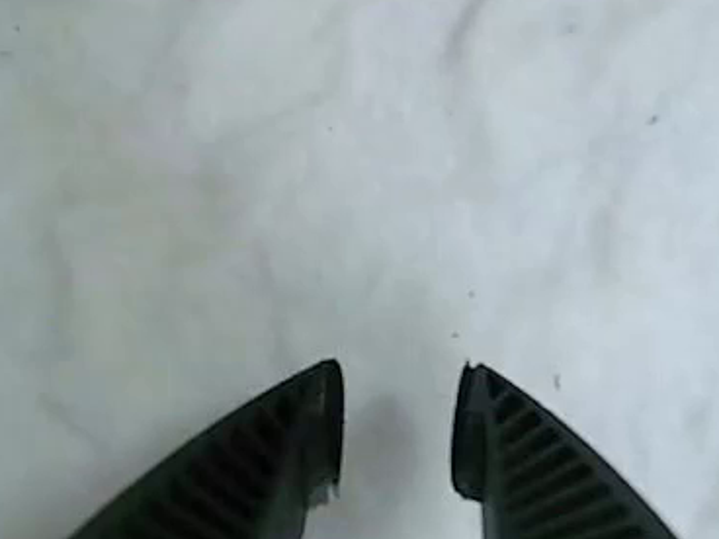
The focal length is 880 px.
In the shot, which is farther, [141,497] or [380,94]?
[380,94]

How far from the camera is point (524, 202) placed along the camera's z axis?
139mm

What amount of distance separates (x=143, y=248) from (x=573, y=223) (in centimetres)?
6.8

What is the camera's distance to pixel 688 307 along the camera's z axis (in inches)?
5.33

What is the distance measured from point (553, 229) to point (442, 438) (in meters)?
0.037

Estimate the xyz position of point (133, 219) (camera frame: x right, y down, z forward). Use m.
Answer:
(-0.036, -0.008, 0.142)

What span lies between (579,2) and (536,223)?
1.42 inches

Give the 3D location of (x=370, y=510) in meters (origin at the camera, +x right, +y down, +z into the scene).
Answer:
(0.002, 0.037, 0.135)

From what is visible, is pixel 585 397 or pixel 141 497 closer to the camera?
pixel 141 497

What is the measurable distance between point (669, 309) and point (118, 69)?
0.313 ft

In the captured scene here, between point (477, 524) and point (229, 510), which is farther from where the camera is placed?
point (477, 524)

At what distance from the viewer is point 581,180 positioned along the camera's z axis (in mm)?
138

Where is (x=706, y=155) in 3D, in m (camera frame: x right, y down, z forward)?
(0.055, -0.018, 0.138)

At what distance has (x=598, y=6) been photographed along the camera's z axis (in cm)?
14.1

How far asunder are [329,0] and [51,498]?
0.294 ft

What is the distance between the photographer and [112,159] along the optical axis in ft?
0.469

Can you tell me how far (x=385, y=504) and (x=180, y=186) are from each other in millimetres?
60

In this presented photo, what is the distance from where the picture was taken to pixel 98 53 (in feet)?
0.475

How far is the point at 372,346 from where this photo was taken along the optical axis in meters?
0.138

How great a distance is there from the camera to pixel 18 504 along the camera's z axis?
0.138 m

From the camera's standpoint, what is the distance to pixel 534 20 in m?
0.141
